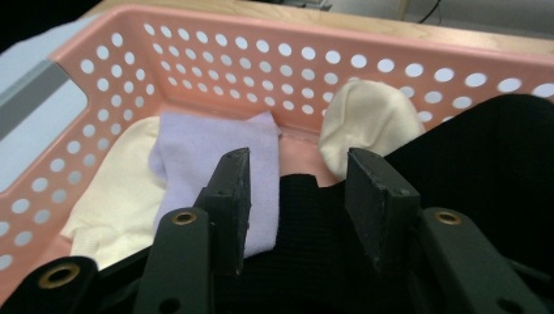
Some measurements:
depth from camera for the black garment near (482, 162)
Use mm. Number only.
126

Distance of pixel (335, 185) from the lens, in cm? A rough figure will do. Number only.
19

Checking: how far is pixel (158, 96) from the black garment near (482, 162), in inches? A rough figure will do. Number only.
9

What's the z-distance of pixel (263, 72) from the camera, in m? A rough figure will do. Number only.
0.19

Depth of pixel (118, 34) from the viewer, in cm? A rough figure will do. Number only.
20

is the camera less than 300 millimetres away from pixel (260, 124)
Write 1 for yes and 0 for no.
1

